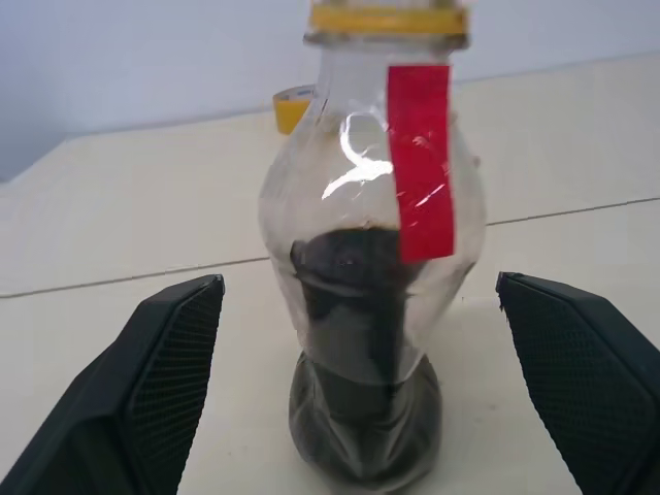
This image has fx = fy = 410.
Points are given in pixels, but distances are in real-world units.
Operator: Can you estimate how far point 579,207 is from point 159,263?
Robot: The actual distance between point 159,263 and point 579,207 is close to 28.2 centimeters.
Operator: For this image, determine the depth of point 559,354.
Robot: Point 559,354 is at a depth of 7.7 centimeters.
Operator: Point 120,336 or point 159,263, which one's closer?
Robot: Of point 159,263 and point 120,336, the camera is closer to point 120,336.
Operator: Determine whether point 440,424 or point 146,356 is closer to the camera.
Robot: In the depth comparison of point 440,424 and point 146,356, the closer one is point 146,356.
Operator: Between point 440,424 and point 146,356, what's the distance?
Robot: Point 146,356 lies at a distance from point 440,424 of about 11.5 centimeters.
Operator: Please give distance of point 559,354 from point 546,394.
Robot: Between point 559,354 and point 546,394, the distance is 1.0 centimeters.
